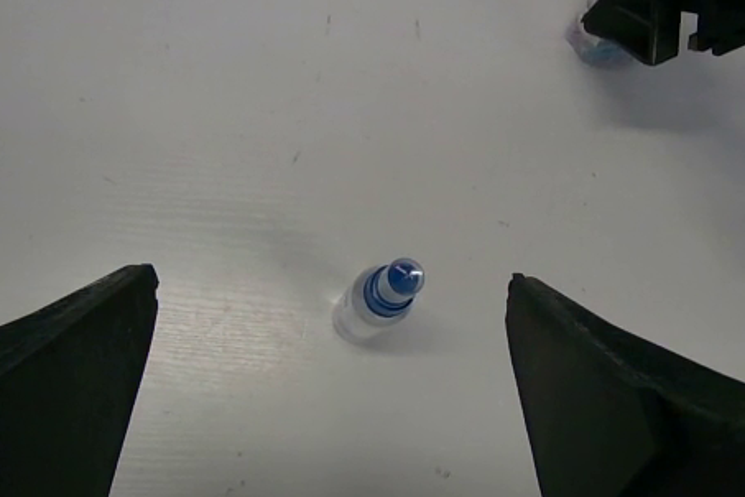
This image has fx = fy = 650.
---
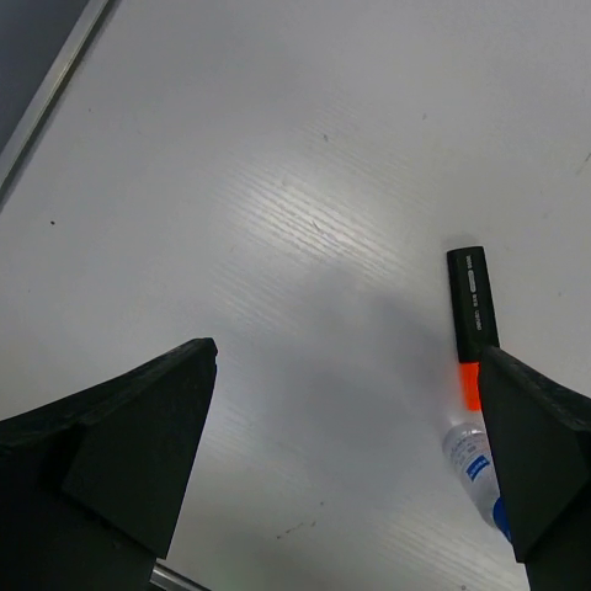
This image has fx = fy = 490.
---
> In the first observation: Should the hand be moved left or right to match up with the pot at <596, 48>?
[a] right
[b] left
a
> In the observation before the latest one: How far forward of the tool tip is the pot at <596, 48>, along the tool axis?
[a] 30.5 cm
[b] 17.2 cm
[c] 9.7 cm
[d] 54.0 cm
a
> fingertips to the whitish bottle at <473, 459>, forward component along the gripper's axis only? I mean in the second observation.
2.1 cm
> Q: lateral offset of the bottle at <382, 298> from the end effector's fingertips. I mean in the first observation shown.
Right 1.8 cm
